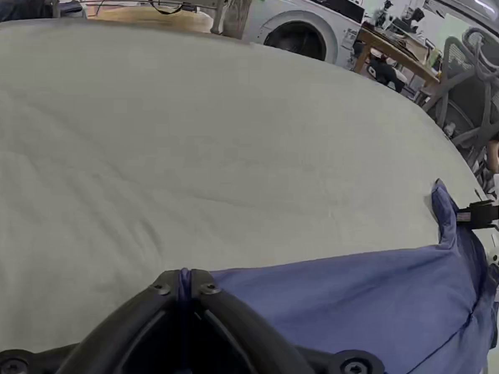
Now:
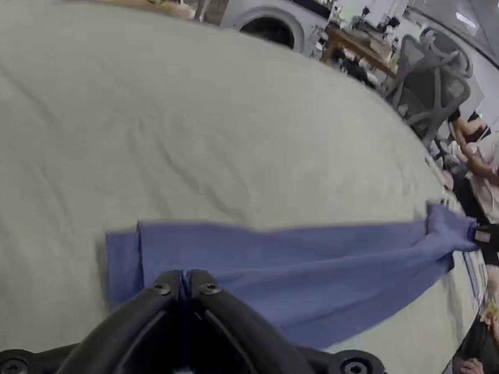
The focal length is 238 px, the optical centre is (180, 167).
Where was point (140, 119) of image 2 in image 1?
[127, 267]
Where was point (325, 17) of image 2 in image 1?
[358, 19]
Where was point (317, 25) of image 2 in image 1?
[350, 28]
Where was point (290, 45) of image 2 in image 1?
[321, 54]
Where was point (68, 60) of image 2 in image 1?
[33, 135]
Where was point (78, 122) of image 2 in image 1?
[34, 278]
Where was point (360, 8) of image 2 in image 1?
[382, 1]
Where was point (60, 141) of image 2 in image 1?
[12, 317]
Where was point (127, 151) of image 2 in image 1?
hidden
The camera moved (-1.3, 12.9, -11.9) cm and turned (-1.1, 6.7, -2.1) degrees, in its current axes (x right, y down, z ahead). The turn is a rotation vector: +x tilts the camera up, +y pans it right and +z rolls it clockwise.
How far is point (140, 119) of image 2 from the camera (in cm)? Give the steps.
Match in image 1: (127, 267)
Lens distortion: too large to triangulate
Estimated depth ≈ 28.2 cm
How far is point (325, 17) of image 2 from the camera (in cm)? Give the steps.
Match in image 1: (358, 19)
Lens distortion: too large to triangulate
Estimated depth ≈ 99.8 cm
